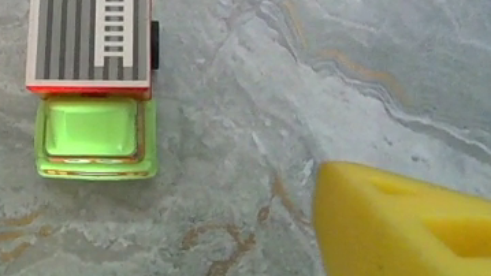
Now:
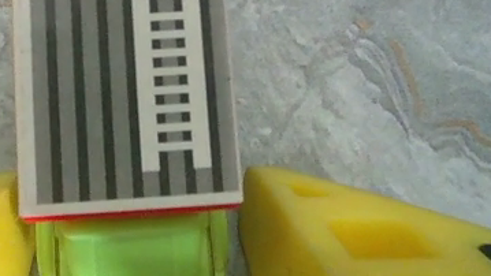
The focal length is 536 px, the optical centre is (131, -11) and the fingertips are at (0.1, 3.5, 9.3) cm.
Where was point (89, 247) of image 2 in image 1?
[63, 115]
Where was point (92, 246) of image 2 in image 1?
[64, 114]
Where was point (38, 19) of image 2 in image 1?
out of view
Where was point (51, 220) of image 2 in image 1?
[41, 90]
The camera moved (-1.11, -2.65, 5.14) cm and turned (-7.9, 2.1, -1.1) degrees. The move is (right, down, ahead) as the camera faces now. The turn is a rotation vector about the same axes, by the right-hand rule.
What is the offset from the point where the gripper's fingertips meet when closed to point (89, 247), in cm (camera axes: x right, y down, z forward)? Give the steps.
Same point in image 1: (63, 115)
Lens distortion: small
With the camera's turn undone = (63, 115) rotated by (7.9, -2.1, 1.1) degrees = (43, 38)
Disparity in y = 38 − 247 = -209 px
Pixels from centre = 38 − (-11) = 49 px
Depth = (focal length × move down − pixels from centre × move ahead) / disparity = (536 × (-2.65) − 49 × 5.14) / (-209) = (-1420.4 − 251.86) / (-209) = -1672.26 / (-209) = 8.0 cm
Right of the camera = (x − centre x) × depth / focal length = (89 − 131) × 8.0 / 536 = -0.6 cm
Down from the camera = (y − centre y) × depth / focal length = (247 − (-11)) × 8.0 / 536 = 3.9 cm
Offset = (right, down, depth) − fingertips = (-0.6, 3.9, 8.0) − (0.1, 3.5, 9.3) = (-0.7, 0.4, -1.3) cm
Is that point where the fingertips would close? yes
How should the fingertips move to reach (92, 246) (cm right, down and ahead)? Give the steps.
Same point in image 1: (64, 114)
Lens distortion: small
With the camera's turn undone = (64, 114) rotated by (7.9, -2.1, 1.1) degrees = (44, 37)
Disparity in y = 37 − 246 = -209 px
Pixels from centre = 37 − (-11) = 48 px
Depth = (focal length × move down − pixels from centre × move ahead) / disparity = (536 × (-2.65) − 48 × 5.14) / (-209) = (-1420.4 − 246.72) / (-209) = -1667.12 / (-209) = 8.0 cm
Right of the camera = (x − centre x) × depth / focal length = (92 − 131) × 8.0 / 536 = -0.6 cm
Down from the camera = (y − centre y) × depth / focal length = (246 − (-11)) × 8.0 / 536 = 3.8 cm
Offset = (right, down, depth) − fingertips = (-0.6, 3.8, 8.0) − (0.1, 3.5, 9.3) = (-0.7, 0.3, -1.3) cm
Is that point where the fingertips would close? yes
